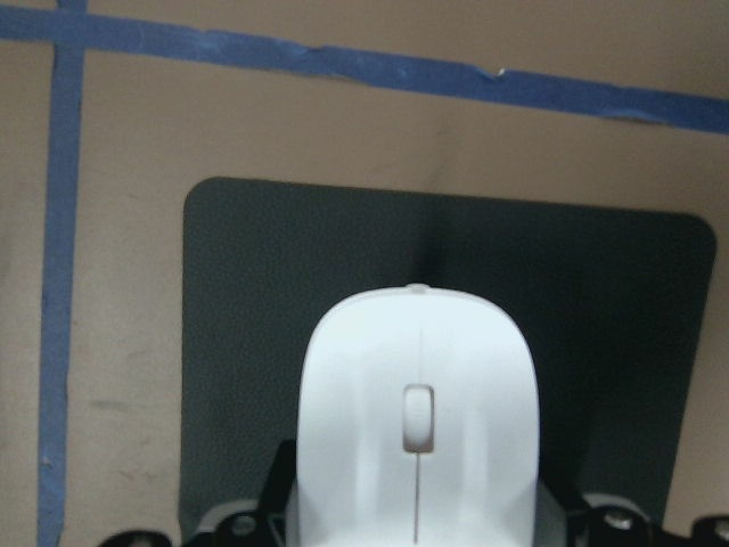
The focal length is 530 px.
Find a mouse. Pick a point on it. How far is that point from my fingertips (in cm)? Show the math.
Where the fingertips would meet: pixel (405, 464), depth ≈ 16.0 cm
Mouse: pixel (418, 432), depth ≈ 13.2 cm
Forward = object depth - fingertip depth = 13.2 - 16.0 = -2.8 cm
Right of the fingertips ≈ 0.1 cm
Down from the fingertips ≈ -1.8 cm
Total distance = sqrt(forward^2 + right^2 + down^2) = sqrt((-2.8)^2 + 0.1^2 + (-1.8)^2) = 3.3 cm
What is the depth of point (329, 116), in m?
0.161
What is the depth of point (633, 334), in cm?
16.8
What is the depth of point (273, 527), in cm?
11.2
